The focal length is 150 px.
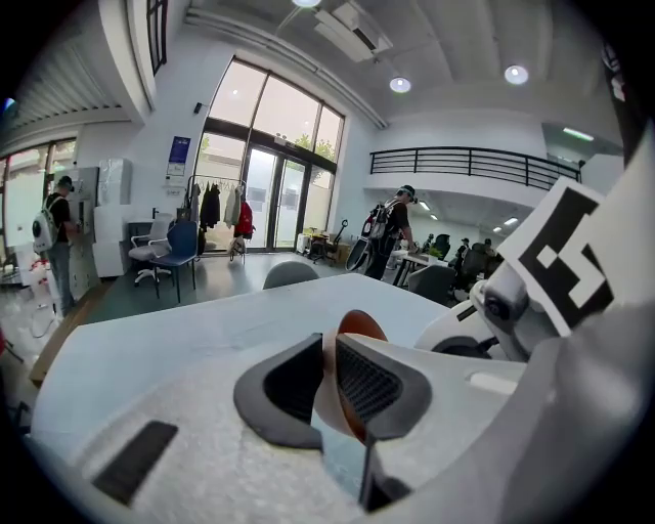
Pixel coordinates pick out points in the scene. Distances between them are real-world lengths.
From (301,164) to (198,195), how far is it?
101.91 inches

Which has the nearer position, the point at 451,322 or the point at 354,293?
the point at 451,322

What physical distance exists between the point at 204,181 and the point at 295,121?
267.4 centimetres

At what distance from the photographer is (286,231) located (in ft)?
12.723

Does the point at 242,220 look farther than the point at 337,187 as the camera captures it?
No

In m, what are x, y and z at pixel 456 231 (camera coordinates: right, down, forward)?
(3.936, -0.783, 3.872)

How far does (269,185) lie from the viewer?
3.315 metres

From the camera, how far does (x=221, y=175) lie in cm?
250.9

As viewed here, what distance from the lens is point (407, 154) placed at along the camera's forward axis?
3.860m

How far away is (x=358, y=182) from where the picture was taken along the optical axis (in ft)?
15.048

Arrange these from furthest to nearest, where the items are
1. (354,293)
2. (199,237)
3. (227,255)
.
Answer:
1. (227,255)
2. (199,237)
3. (354,293)

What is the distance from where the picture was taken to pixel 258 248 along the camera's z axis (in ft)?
11.471

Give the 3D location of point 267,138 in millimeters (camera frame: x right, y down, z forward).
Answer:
(-1365, -2707, 2872)

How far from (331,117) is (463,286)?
17.997 ft

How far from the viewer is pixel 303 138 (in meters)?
3.426

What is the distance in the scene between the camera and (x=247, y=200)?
10.046 ft

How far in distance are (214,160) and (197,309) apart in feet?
11.180

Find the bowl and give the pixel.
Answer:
(358,325)
